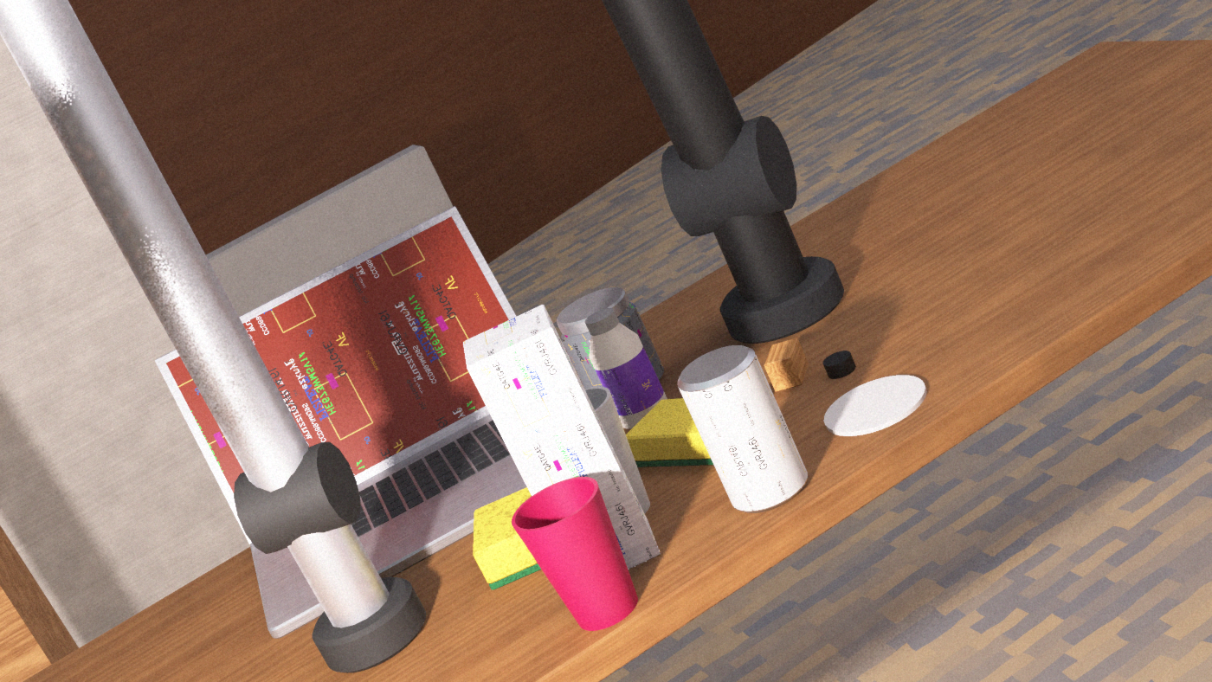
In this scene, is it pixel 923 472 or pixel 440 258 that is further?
pixel 923 472

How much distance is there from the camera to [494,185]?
472.5 centimetres

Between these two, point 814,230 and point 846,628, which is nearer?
point 814,230

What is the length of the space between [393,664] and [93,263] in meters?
2.063

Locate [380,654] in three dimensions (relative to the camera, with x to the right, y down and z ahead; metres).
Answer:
(-0.185, 0.257, 1.309)

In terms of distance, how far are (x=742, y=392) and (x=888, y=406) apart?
168 millimetres

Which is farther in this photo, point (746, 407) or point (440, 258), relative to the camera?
point (440, 258)

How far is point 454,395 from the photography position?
5.585 feet

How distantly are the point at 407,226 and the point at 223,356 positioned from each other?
1825 millimetres

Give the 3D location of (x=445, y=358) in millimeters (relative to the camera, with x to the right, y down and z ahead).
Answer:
(-172, 19, 1710)

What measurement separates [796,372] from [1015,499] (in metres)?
0.984

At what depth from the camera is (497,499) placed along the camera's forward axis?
4.876 feet

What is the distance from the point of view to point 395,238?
1.732 metres

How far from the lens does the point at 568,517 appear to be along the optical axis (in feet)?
3.835

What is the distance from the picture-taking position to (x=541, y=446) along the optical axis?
123.9cm

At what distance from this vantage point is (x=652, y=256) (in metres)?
4.105

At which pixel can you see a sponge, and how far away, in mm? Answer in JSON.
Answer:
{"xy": [501, 542], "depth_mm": 1336}

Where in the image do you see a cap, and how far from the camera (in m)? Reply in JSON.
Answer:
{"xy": [839, 364], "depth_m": 1.432}

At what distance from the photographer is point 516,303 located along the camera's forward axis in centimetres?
424.0
